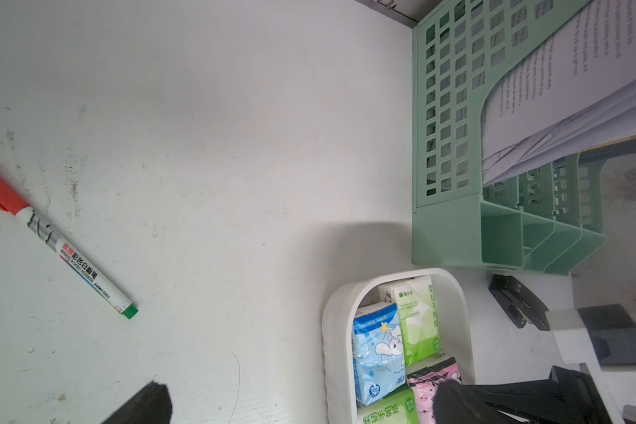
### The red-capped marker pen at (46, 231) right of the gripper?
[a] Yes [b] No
[b]

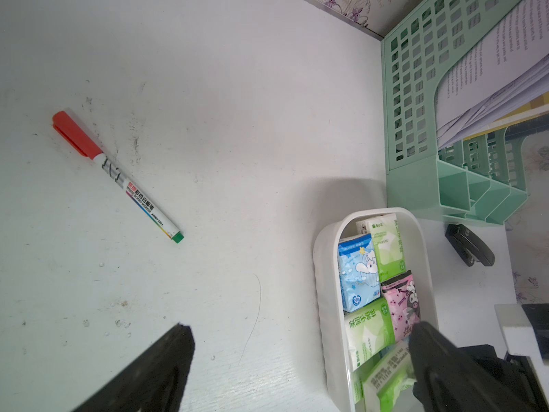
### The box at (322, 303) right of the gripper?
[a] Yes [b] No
[a]

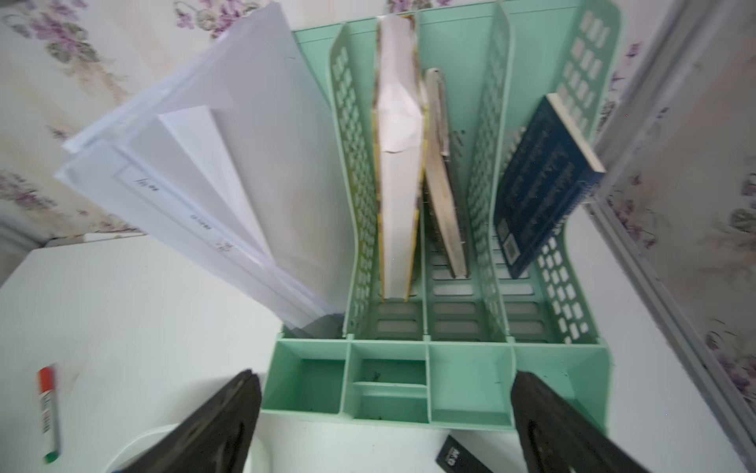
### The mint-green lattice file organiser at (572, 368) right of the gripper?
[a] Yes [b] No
[a]

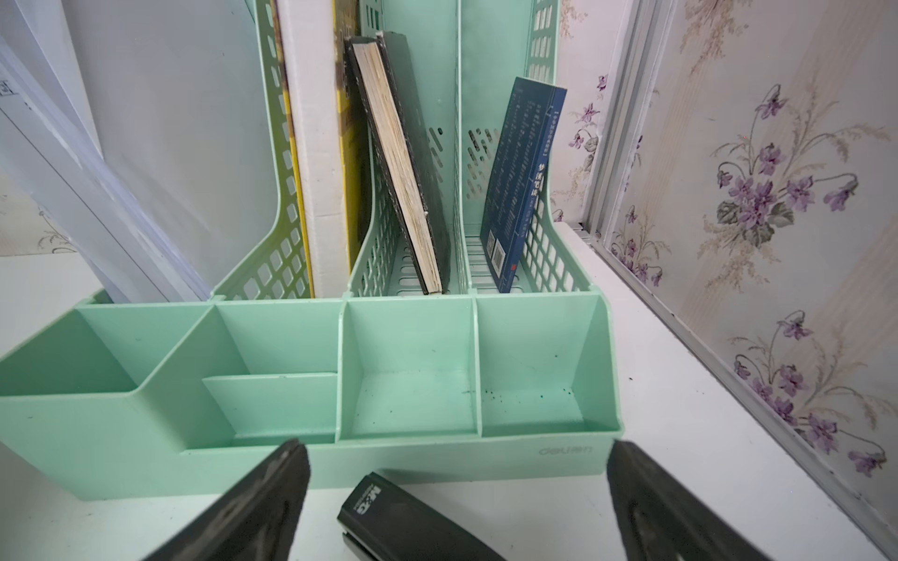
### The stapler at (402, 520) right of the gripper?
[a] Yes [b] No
[b]

